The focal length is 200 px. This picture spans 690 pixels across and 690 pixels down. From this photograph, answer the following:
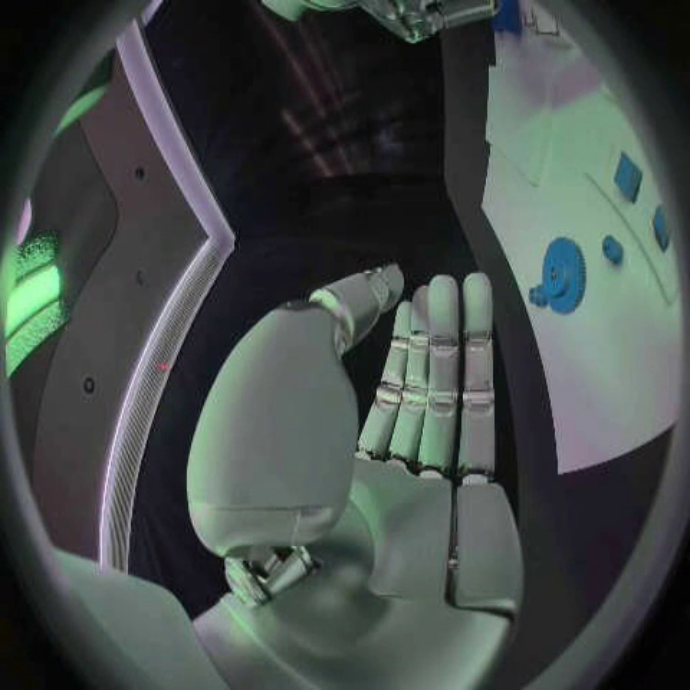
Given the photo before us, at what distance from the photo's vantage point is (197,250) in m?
1.17

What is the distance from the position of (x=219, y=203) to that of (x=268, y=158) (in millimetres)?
732

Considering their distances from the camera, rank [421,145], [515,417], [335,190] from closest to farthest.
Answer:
[515,417], [421,145], [335,190]

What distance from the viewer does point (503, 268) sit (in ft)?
0.85

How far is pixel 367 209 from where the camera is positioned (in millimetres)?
880

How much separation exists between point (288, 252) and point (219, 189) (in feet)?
3.17

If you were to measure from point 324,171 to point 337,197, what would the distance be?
5.61 inches

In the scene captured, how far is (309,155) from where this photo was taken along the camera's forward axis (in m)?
0.85

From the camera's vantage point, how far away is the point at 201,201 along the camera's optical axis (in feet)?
3.86

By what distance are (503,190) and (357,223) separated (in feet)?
2.43

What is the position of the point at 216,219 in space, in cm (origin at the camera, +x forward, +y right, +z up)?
(127.3, -110.0, 84.8)

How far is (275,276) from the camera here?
94.4 centimetres

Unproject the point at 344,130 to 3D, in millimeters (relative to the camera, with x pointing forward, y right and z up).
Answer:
(700, -20, 812)

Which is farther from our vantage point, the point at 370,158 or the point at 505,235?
the point at 370,158

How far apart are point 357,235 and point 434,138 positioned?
0.50m

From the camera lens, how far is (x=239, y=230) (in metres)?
1.45

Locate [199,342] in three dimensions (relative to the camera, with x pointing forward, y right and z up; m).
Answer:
(1.032, -0.954, 0.018)

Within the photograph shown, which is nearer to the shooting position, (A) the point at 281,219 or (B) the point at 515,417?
(B) the point at 515,417

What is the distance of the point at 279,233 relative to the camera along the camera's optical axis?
111.4cm

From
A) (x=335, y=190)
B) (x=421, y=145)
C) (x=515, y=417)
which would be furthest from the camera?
(x=335, y=190)

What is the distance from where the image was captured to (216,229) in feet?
4.17

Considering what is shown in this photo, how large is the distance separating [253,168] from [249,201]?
259 mm
